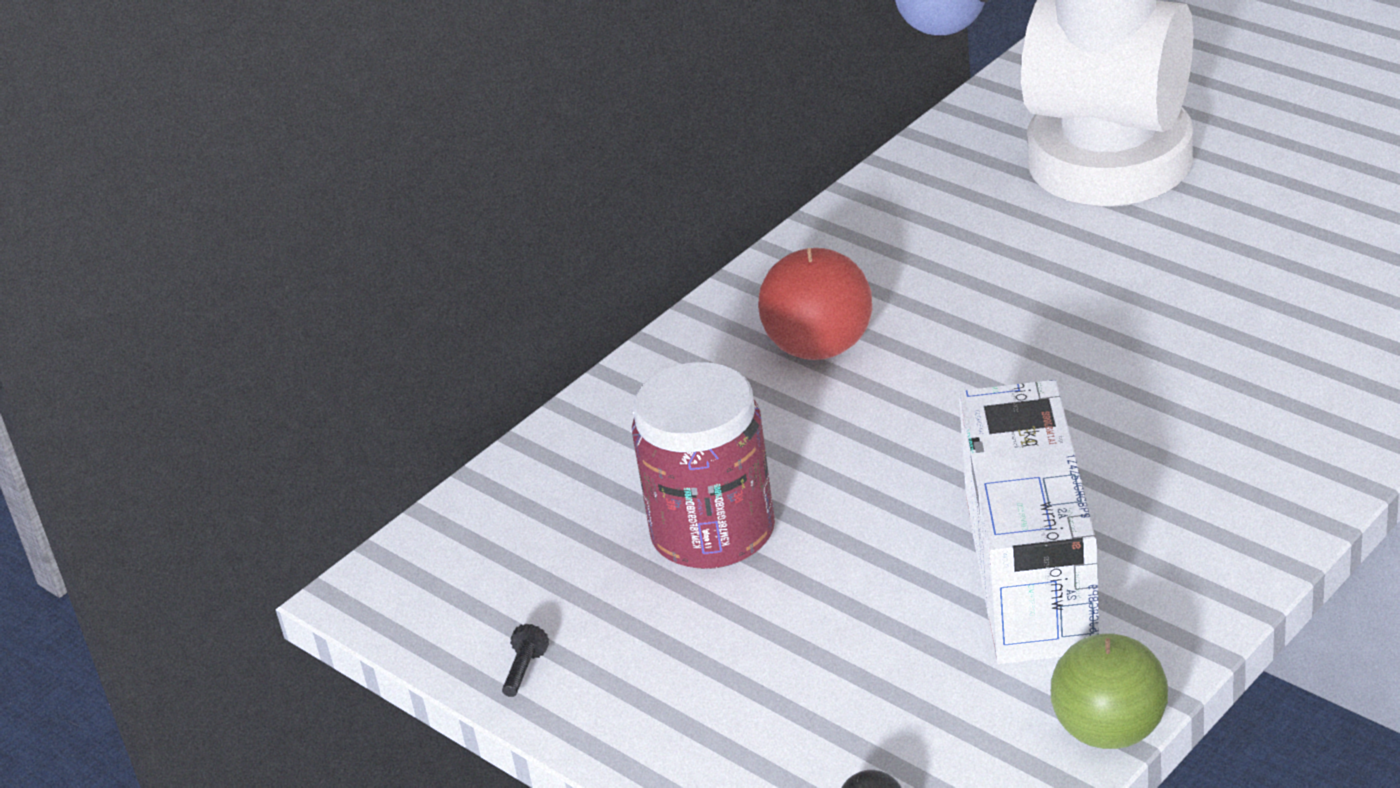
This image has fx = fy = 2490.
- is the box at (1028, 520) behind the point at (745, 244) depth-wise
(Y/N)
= N
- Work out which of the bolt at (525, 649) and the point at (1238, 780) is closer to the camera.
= bolt at (525, 649)
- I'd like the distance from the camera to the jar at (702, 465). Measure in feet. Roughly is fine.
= 5
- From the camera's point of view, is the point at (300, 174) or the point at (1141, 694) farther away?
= point at (300, 174)
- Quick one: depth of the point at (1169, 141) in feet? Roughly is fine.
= 6
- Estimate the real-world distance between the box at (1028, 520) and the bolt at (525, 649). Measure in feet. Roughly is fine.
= 1
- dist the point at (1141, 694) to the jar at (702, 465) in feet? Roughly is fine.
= 1
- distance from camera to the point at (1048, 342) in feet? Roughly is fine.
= 6
